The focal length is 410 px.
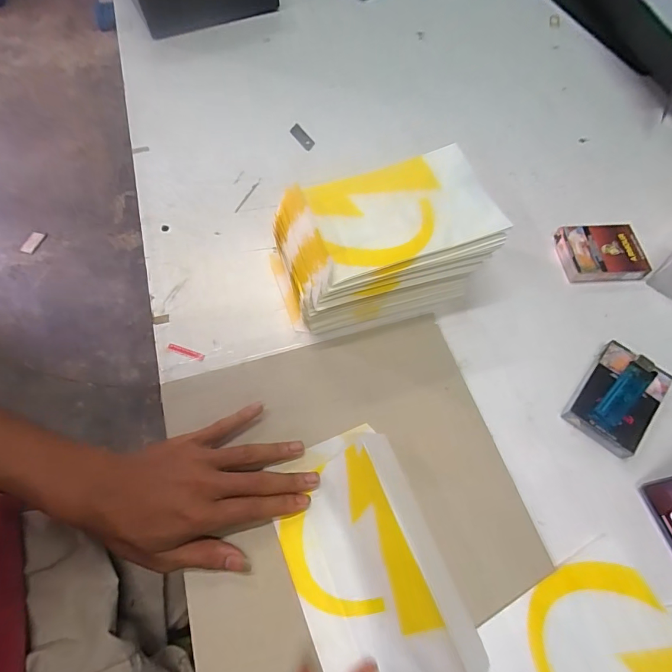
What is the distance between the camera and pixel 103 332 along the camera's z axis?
1252 millimetres

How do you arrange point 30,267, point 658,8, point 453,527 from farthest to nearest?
point 30,267 → point 658,8 → point 453,527

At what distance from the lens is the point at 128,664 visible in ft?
1.136

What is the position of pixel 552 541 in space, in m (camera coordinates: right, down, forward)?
(0.182, 0.173, 0.346)

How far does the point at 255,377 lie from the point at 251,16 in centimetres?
66.3

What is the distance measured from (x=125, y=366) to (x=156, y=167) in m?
0.797

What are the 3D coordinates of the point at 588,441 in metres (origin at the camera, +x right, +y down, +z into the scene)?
(0.235, 0.099, 0.383)

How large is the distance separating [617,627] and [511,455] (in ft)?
0.462

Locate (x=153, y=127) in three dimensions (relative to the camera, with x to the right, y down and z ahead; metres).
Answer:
(-0.270, -0.308, 0.608)

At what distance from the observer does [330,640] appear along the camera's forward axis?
0.309 metres

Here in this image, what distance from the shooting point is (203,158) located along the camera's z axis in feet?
1.841

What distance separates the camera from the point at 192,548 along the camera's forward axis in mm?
319

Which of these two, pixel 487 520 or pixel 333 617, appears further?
pixel 487 520

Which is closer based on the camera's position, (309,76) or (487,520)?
(487,520)

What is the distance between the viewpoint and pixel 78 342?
1.246m

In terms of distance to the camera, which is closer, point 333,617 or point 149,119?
point 333,617

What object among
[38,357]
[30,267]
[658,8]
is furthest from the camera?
[30,267]

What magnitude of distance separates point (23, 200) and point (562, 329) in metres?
1.978

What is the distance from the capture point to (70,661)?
1.135 feet

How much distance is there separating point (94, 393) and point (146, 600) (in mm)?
903

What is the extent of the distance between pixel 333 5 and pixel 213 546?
2.657 feet

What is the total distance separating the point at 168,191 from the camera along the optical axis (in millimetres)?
534

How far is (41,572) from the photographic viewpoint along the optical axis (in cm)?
38.0
